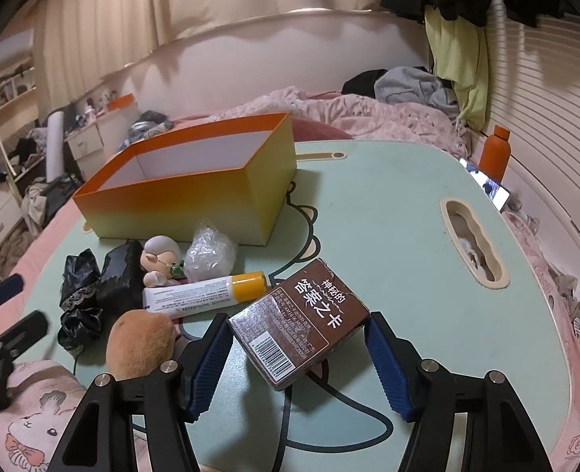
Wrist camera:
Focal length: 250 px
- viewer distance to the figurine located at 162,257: 16 cm
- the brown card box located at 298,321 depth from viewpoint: 10 cm
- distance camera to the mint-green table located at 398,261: 16 cm
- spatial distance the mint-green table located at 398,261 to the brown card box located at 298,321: 10 cm
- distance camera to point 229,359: 13 cm
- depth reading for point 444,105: 74 cm
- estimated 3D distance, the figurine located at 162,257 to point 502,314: 24 cm
